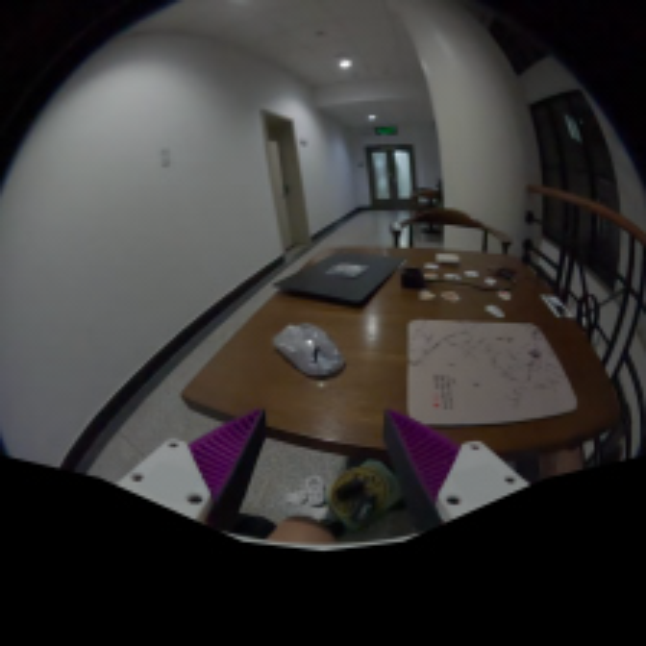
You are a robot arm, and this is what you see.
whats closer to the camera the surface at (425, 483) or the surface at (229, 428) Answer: surface at (425, 483)
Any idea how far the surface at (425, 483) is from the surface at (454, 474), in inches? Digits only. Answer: 0.5
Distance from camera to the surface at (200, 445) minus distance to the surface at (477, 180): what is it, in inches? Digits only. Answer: -42.5
